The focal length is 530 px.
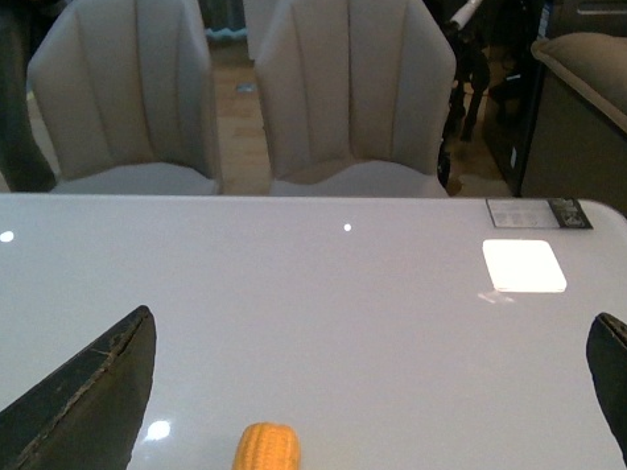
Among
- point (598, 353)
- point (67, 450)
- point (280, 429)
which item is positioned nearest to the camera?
point (67, 450)

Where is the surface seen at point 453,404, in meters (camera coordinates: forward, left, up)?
(0.496, -0.131, -0.159)

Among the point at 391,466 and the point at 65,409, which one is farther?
the point at 391,466

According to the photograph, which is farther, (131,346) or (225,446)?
(225,446)

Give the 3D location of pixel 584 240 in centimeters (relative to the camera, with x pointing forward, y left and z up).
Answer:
(69.7, -36.5, -0.8)

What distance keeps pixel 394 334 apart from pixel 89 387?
51.6 cm

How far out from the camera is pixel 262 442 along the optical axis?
1.282ft

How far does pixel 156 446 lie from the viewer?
46.2 cm

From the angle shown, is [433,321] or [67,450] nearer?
[67,450]

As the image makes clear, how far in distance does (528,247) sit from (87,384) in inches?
27.03

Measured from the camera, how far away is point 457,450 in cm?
45.5

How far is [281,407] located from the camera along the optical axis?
1.627ft

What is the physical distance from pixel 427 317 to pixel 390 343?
0.196 feet

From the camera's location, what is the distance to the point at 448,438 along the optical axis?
46.5cm

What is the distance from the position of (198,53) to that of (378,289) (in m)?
0.718

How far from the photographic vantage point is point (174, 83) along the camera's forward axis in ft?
3.745

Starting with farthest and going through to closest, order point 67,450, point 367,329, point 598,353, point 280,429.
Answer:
point 367,329 > point 280,429 > point 598,353 > point 67,450

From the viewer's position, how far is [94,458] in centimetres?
8.1

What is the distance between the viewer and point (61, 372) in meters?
0.081

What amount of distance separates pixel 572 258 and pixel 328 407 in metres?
0.386

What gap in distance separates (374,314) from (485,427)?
0.172m

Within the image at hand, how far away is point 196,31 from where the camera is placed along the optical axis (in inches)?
42.82

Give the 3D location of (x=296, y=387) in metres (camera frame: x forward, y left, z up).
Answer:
(0.516, 0.016, -0.147)
